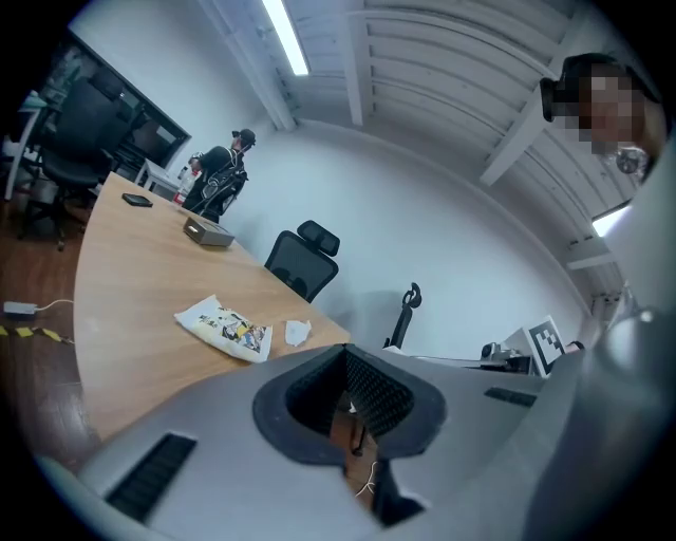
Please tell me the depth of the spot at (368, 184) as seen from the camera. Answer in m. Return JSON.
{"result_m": 1.66}
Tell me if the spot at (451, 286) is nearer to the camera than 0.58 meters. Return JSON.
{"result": false}
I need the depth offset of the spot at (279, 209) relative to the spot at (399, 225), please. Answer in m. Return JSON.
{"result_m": 0.27}
